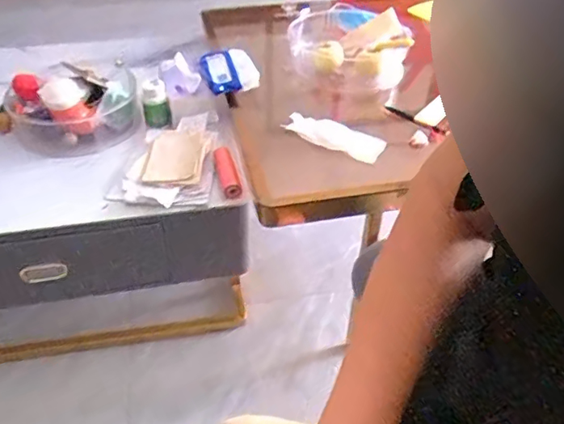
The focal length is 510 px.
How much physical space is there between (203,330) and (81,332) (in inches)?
9.43

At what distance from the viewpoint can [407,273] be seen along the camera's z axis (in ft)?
1.305

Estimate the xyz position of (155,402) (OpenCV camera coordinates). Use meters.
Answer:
(-0.231, 0.348, 0.938)

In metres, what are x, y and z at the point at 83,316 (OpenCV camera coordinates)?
(-0.391, 0.206, 1.006)

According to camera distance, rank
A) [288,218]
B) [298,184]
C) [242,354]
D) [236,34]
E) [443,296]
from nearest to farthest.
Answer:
[443,296] → [288,218] → [242,354] → [236,34] → [298,184]

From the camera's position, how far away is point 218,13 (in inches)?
48.95

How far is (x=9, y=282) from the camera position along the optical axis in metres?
0.843

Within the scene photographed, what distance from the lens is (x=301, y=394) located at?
92.5 cm

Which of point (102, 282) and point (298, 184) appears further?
point (298, 184)

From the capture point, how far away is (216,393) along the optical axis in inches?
37.56

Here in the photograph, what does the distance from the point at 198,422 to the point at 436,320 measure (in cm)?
67.0

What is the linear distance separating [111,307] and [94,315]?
3.6 centimetres

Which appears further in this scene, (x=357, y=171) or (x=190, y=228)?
(x=357, y=171)

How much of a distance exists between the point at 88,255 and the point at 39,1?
1864 millimetres

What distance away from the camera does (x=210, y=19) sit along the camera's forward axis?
1.222 meters

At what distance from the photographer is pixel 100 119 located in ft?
2.985

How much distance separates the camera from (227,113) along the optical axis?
1.011 meters

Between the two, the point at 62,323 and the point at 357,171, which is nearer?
the point at 62,323

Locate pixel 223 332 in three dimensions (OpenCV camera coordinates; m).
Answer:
(-0.119, 0.245, 1.045)

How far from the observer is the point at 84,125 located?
2.953 feet

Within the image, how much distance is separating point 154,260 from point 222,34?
631mm

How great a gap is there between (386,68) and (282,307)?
529 millimetres

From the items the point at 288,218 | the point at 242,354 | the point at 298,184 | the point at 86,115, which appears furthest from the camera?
the point at 298,184
